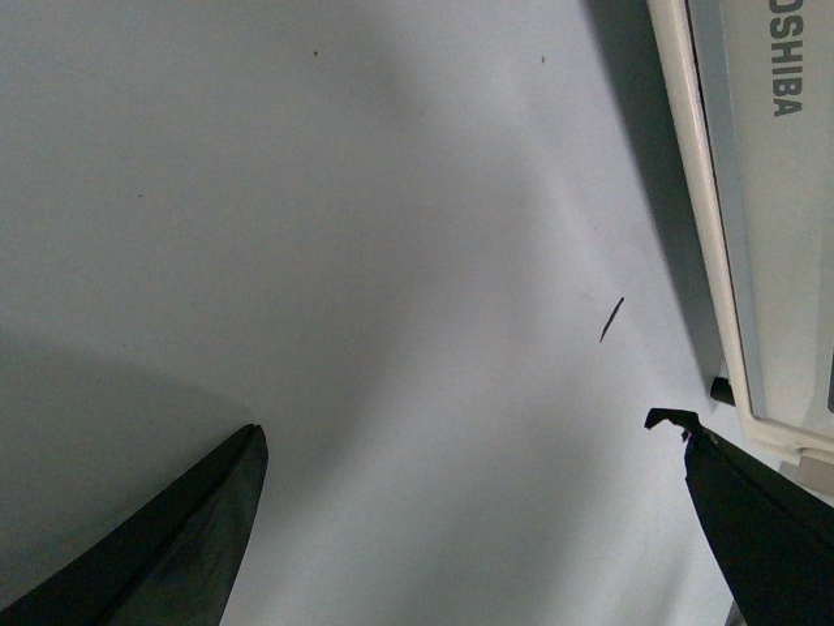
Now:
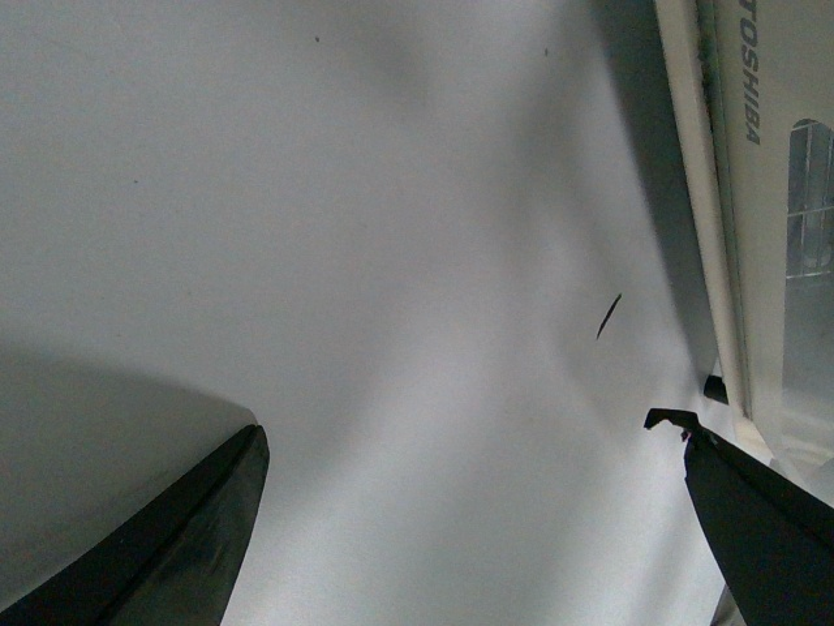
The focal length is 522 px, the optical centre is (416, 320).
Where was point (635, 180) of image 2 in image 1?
[636, 183]
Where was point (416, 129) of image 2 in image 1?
[414, 137]
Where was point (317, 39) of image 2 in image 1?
[314, 51]
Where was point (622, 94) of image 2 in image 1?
[621, 98]
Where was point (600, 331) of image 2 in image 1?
[602, 335]
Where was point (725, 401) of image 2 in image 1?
[732, 402]
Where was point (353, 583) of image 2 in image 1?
[355, 587]
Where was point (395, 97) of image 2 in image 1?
[392, 106]
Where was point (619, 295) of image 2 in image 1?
[622, 298]
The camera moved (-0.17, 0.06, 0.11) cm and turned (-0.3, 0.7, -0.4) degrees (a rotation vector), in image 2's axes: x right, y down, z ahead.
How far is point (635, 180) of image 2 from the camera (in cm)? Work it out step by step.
Match in image 1: (636, 183)
Lens distortion: small
Corrected for the turn = (636, 183) rotated by (0.3, -0.7, 0.4) degrees = (630, 182)
Parallax in x = 630 - 635 = -5 px, too small to triangulate
Estimated depth: about 19.1 cm
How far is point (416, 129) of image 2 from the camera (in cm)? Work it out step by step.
Match in image 1: (414, 137)
Lens distortion: small
Corrected for the turn = (414, 137) rotated by (0.3, -0.7, 0.4) degrees = (409, 134)
Parallax in x = 409 - 416 = -7 px, too small to triangulate
Estimated depth: about 11.1 cm
